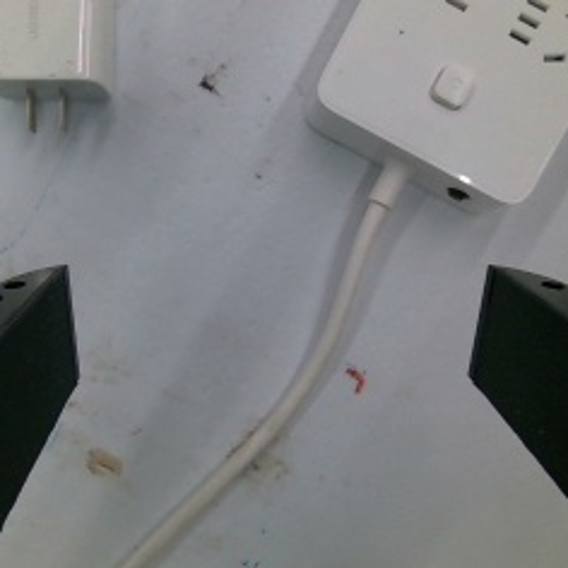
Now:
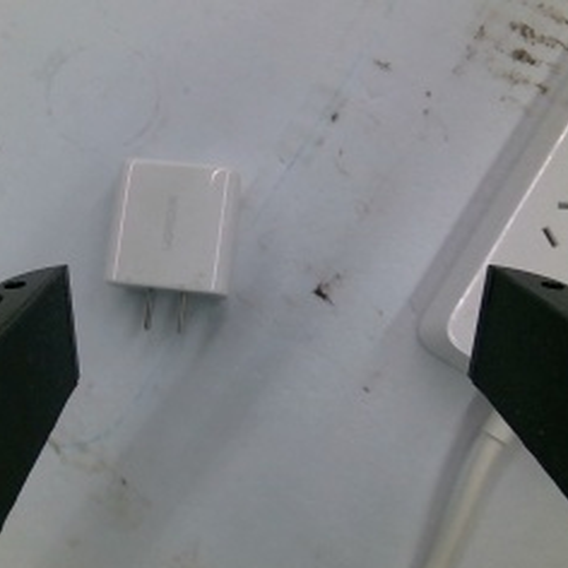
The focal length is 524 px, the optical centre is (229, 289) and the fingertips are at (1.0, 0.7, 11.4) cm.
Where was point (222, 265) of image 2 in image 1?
[92, 52]
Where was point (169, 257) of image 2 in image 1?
[37, 46]
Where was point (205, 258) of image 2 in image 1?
[71, 42]
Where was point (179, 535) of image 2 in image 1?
[92, 331]
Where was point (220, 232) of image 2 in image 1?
[85, 16]
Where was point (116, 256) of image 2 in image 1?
out of view
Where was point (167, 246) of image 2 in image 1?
[34, 35]
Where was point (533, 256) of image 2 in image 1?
[407, 7]
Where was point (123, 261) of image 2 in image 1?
out of view
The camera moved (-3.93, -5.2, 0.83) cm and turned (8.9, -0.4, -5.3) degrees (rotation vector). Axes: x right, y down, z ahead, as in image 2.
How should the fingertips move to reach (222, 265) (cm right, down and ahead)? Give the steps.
In image 1: (92, 52)
Lens distortion: small
Without the rotation = (92, 52) rotated by (-8.9, 0.4, 5.3) degrees = (121, 134)
Disparity in y = 134 - 265 = -131 px
Pixels from centre = 134 - 289 = -155 px
Depth = (focal length × move down - pixels from centre × move ahead) / disparity = (524 × (-5.2) - (-155) × 0.83) / (-131) = (-2724.8 - (-128.65)) / (-131) = -2596.15 / (-131) = 19.8 cm
Right of the camera = (x - centre x) × depth / focal length = (222 - 229) × 19.8 / 524 = -0.3 cm
Down from the camera = (y - centre y) × depth / focal length = (265 - 289) × 19.8 / 524 = -0.9 cm
From the fingertips = (right, down, depth) - fingertips = (-0.3, -0.9, 19.8) - (1.0, 0.7, 11.4) = (-1.3, -1.6, 8.4) cm
Between the fingers? no
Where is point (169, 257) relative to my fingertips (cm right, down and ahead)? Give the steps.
In image 1: (37, 46)
Lens distortion: small
Without the rotation = (37, 46) rotated by (-8.9, 0.4, 5.3) degrees = (70, 124)
Disparity in y = 124 - 257 = -133 px
Pixels from centre = 124 - 289 = -165 px
Depth = (focal length × move down - pixels from centre × move ahead) / disparity = (524 × (-5.2) - (-165) × 0.83) / (-133) = (-2724.8 - (-136.95)) / (-133) = -2587.85 / (-133) = 19.5 cm
Right of the camera = (x - centre x) × depth / focal length = (169 - 229) × 19.5 / 524 = -2.2 cm
Down from the camera = (y - centre y) × depth / focal length = (257 - 289) × 19.5 / 524 = -1.2 cm
From the fingertips = (right, down, depth) - fingertips = (-2.2, -1.2, 19.5) - (1.0, 0.7, 11.4) = (-3.2, -1.9, 8.1) cm
Between the fingers? no
